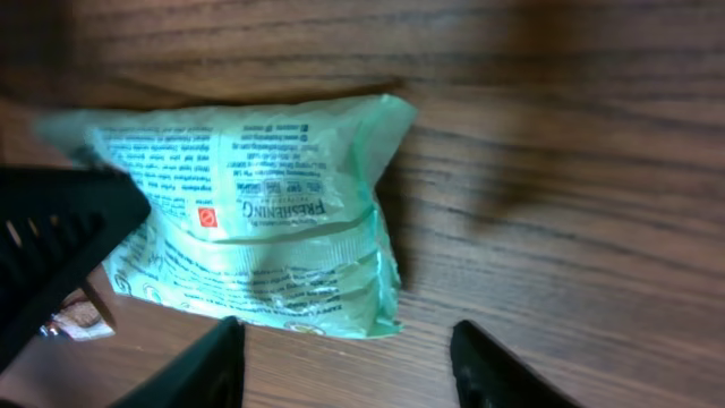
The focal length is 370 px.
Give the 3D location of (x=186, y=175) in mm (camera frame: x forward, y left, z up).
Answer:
(96, 45, 7)

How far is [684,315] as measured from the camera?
101 mm

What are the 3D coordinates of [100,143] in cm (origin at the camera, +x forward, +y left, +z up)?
(11.3, 8.0, 1.8)

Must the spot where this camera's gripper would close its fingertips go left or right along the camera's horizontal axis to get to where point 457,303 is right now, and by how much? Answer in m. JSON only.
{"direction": "right", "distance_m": 0.033}

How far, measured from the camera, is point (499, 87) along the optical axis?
0.085 m

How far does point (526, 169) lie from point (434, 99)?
1.16 inches

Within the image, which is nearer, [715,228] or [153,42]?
[715,228]

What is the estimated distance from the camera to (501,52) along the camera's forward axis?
0.267ft

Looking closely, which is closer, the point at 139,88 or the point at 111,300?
the point at 139,88

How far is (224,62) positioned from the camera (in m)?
0.104

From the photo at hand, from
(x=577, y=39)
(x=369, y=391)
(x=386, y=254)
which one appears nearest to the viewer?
(x=577, y=39)

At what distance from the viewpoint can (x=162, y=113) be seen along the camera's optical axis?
106 millimetres

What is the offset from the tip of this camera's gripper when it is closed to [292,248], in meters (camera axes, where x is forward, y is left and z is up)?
(0.001, 0.017, 0.023)

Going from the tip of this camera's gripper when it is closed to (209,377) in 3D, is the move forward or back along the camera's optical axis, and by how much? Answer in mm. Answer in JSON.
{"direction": "back", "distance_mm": 28}

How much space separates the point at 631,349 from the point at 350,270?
0.303 feet

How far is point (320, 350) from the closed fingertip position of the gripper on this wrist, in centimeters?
7.9

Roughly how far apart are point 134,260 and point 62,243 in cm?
2.5

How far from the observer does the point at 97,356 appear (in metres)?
0.253

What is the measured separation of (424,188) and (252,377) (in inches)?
6.18

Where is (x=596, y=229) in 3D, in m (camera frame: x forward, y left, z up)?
(0.096, -0.062, -0.007)

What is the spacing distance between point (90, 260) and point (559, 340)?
15.1 cm

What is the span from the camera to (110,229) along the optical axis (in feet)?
0.377

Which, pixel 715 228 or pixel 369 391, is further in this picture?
pixel 369 391

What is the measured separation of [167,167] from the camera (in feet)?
0.323

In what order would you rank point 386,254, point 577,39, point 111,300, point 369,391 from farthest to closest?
1. point 111,300
2. point 369,391
3. point 386,254
4. point 577,39

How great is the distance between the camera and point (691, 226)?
0.289 ft

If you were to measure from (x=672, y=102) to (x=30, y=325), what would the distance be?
0.540 ft
